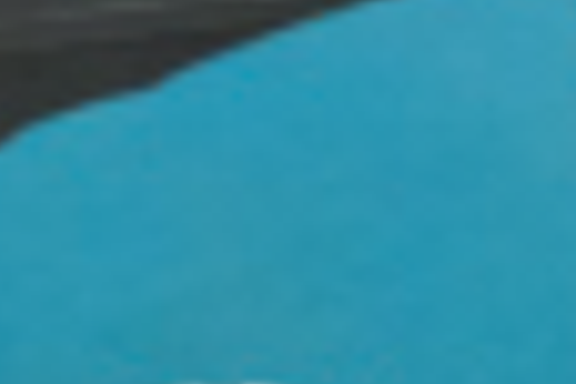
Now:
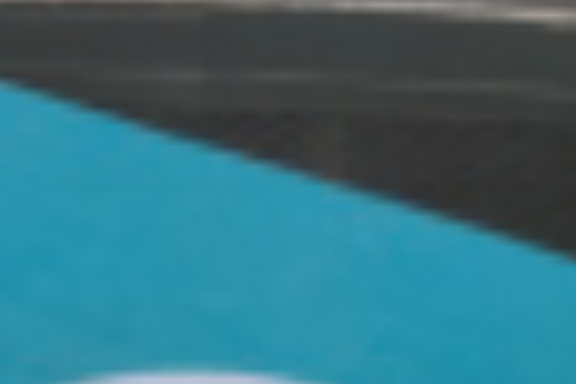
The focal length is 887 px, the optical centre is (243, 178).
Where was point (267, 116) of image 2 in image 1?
out of view
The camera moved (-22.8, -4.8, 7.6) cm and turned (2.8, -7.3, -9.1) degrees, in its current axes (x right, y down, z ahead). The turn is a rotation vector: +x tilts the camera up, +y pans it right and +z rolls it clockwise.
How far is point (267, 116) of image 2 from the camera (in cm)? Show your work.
Match in image 1: out of view, so can't triangulate
Depth ≈ 70.8 cm
